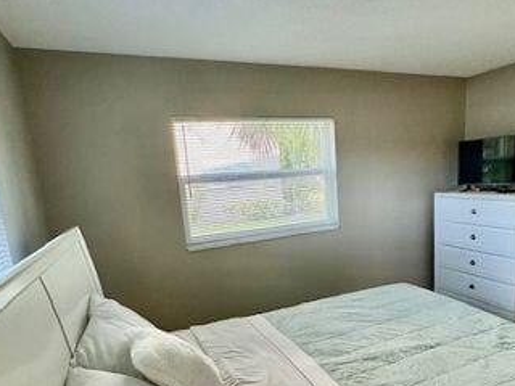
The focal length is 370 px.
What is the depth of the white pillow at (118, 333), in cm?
129.1
